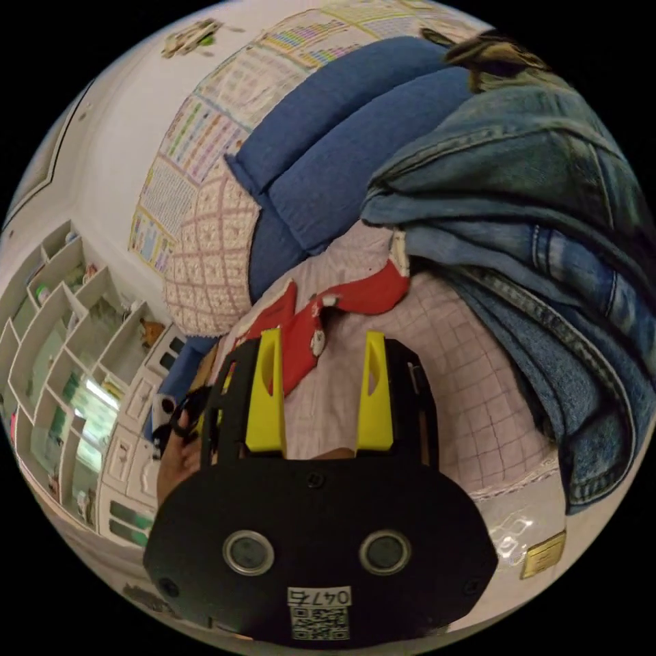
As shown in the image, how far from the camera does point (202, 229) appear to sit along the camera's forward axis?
1252 millimetres

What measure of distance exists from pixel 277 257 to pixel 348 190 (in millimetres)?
683

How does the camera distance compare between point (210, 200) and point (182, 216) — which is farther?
point (182, 216)

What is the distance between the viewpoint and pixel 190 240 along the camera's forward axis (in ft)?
4.400

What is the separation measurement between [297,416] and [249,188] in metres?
1.493

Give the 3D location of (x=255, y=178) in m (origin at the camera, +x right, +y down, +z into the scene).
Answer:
(-0.543, -1.132, 1.060)

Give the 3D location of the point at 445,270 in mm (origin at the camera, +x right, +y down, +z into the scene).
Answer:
(271, -153, 397)

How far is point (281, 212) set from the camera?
1.140m

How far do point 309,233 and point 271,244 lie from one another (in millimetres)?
309

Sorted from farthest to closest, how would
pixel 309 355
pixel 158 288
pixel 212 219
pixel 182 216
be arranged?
pixel 158 288, pixel 182 216, pixel 212 219, pixel 309 355

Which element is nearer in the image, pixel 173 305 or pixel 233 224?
pixel 233 224

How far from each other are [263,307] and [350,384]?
1.111 meters

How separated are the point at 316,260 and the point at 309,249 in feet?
0.473

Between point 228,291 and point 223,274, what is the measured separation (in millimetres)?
153

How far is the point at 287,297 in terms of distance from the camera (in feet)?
3.554

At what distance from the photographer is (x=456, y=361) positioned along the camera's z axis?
0.312 metres

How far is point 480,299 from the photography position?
0.292 m

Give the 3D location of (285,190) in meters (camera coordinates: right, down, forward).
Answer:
(-0.290, -0.923, 1.020)

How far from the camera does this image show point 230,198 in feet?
3.593

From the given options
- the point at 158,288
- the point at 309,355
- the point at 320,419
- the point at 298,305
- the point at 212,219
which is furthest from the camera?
the point at 158,288

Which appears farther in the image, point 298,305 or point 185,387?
point 185,387

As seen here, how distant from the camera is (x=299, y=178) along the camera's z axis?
3.085 ft

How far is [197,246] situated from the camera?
4.407ft
